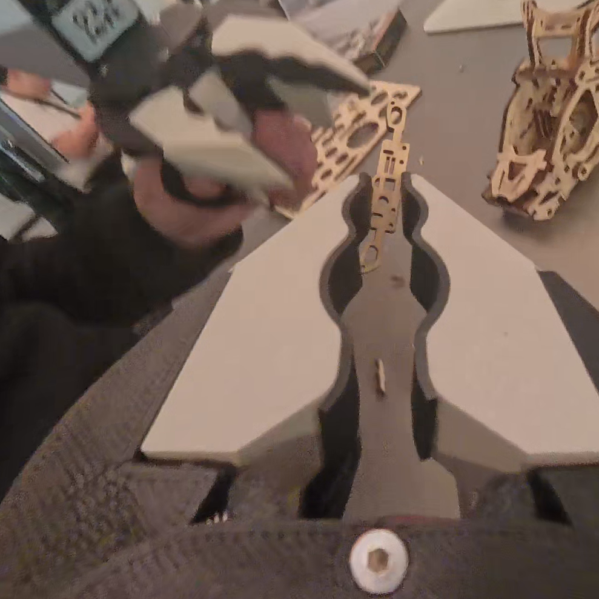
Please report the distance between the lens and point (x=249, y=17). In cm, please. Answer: The depth is 23.1 centimeters.
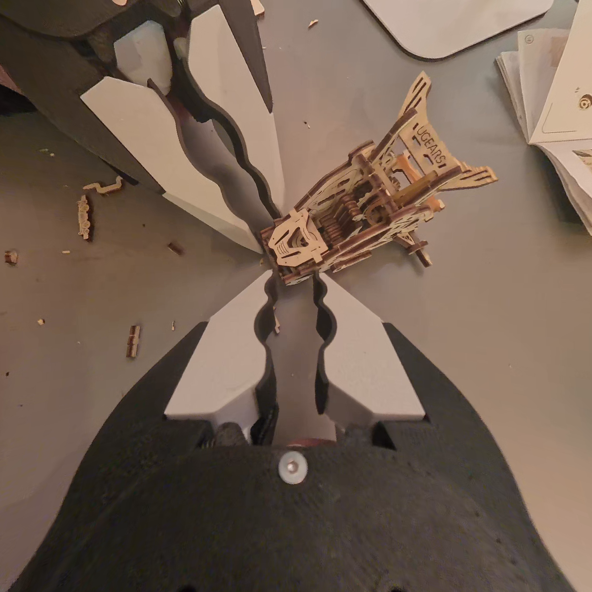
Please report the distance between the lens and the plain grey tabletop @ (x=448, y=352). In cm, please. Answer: The depth is 15.7 centimeters.
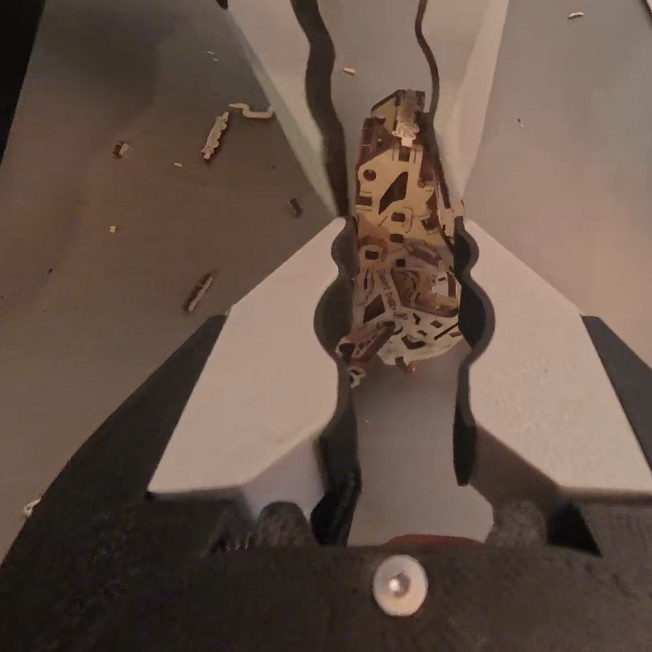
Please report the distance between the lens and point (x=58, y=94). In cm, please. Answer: The depth is 27.4 centimeters.
